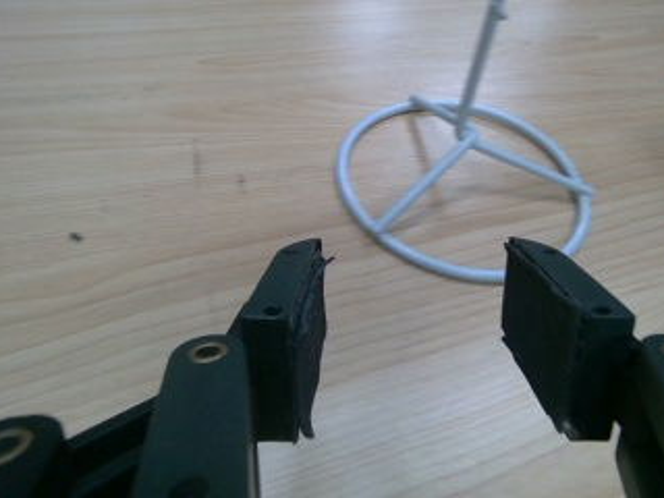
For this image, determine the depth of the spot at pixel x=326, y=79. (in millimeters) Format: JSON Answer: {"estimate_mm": 297}
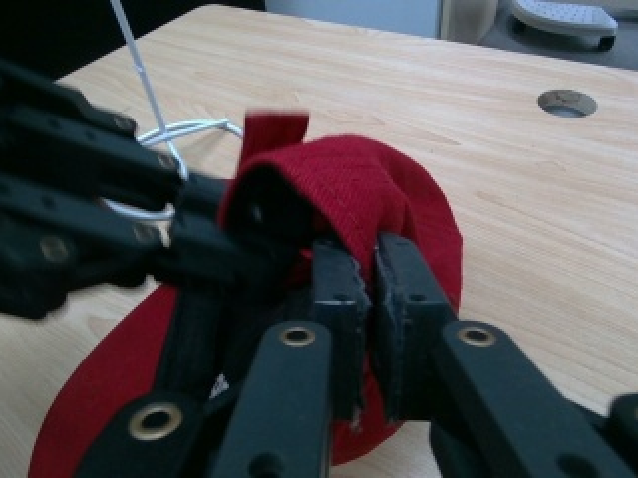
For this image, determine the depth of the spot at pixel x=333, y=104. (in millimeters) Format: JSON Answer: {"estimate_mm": 431}
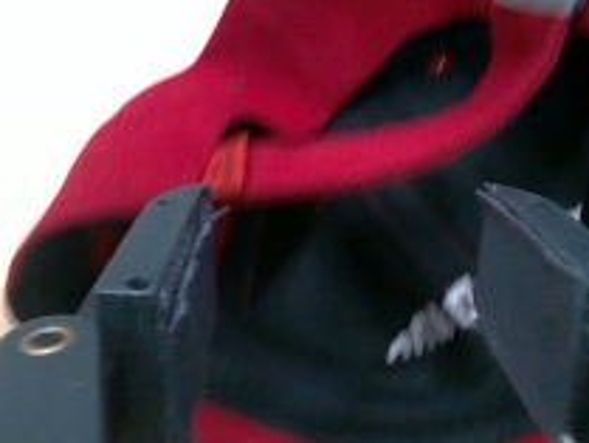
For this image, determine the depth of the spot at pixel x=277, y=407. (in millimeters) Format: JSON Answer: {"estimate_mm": 176}
